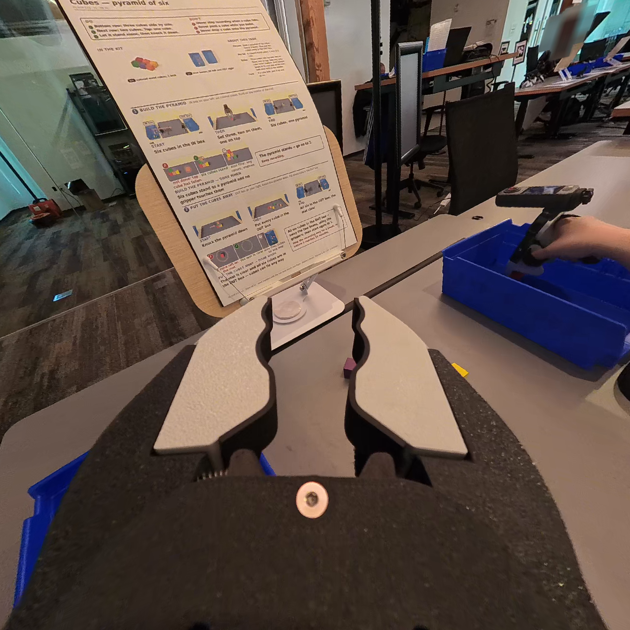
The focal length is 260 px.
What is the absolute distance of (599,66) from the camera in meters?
3.549

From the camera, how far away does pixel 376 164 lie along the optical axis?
6.415 ft

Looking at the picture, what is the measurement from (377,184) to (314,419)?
6.779 feet

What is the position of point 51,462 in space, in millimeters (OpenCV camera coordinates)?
(-410, 229, 411)

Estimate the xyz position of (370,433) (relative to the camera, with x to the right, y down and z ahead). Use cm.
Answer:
(1.4, 3.1, 6.9)

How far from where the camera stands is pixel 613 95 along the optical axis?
14.984 ft

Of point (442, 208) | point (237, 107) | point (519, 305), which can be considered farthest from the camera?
point (442, 208)

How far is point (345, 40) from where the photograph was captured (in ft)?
13.774

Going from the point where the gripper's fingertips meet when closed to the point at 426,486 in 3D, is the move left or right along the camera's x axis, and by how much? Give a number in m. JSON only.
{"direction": "right", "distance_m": 0.023}

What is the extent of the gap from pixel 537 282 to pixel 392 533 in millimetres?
702

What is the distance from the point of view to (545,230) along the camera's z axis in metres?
0.462

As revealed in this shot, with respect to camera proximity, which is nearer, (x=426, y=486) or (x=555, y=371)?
(x=426, y=486)

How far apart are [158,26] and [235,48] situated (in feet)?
0.334

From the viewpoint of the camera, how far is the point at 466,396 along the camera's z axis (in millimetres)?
76

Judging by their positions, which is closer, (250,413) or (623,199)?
(250,413)

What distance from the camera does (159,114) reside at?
1.151 ft

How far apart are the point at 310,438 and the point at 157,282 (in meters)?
2.541

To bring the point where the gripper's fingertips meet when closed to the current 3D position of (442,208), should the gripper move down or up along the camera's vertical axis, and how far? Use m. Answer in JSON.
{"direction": "up", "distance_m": 1.020}

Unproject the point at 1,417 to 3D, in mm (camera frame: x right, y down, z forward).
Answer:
(-1738, 571, 1467)

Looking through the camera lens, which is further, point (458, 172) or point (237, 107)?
point (458, 172)

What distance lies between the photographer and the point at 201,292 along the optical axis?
1.314ft

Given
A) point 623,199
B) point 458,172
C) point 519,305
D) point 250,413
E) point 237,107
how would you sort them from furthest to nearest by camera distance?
point 458,172, point 623,199, point 519,305, point 237,107, point 250,413

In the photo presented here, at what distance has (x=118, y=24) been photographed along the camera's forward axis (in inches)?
13.60

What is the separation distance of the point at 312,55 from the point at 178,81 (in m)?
2.822

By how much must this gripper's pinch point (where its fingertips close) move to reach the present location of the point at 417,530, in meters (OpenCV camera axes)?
(0.019, 0.045, -0.099)

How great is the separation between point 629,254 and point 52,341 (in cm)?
289.8

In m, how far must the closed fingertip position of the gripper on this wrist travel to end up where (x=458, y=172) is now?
1.313
